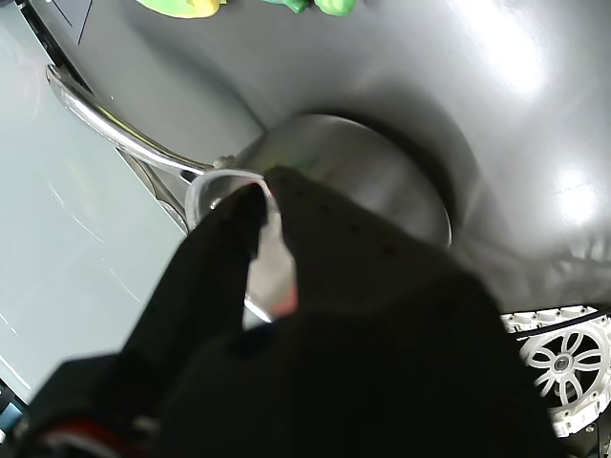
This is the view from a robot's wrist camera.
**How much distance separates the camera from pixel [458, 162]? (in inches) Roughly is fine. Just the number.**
11

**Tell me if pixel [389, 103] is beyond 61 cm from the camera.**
No.

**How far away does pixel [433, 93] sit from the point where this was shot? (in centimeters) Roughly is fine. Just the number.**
25

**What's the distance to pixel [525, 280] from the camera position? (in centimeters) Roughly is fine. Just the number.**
30

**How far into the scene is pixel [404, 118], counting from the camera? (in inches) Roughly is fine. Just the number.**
11

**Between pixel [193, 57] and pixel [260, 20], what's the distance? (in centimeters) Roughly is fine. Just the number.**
10

